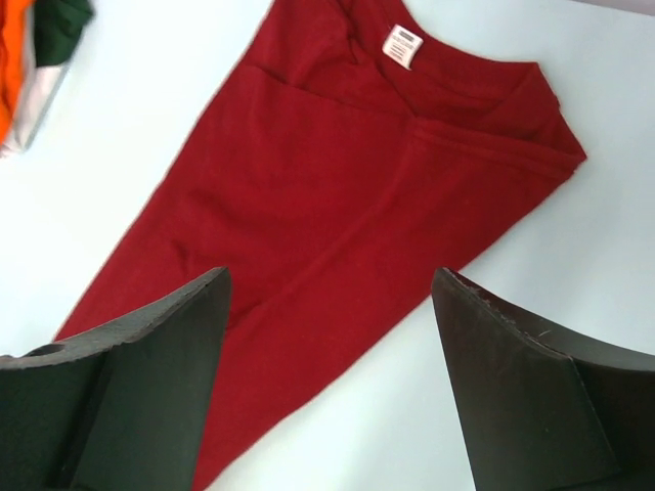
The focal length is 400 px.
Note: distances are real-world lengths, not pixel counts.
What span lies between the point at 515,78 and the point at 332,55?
5.26 inches

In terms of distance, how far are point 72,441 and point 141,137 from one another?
419 mm

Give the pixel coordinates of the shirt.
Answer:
(338, 194)

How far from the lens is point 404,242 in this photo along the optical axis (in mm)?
283

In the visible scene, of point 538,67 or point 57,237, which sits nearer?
point 538,67

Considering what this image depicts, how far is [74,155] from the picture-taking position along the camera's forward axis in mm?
469

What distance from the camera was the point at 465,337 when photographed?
0.11 metres

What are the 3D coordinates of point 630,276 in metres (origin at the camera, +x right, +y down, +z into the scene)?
(0.175, 0.025, 0.232)

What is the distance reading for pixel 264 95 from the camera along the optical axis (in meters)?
0.34

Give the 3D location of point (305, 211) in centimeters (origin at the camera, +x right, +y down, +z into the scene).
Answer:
(-1.9, -2.0, 31.9)

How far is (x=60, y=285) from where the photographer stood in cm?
45.6

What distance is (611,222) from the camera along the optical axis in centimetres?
24.0

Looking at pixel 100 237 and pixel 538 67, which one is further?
pixel 100 237

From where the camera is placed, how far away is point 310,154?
12.61 inches

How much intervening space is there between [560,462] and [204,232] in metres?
0.33

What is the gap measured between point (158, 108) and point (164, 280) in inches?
6.97

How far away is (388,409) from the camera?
11.25 inches

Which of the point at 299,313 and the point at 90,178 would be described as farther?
the point at 90,178
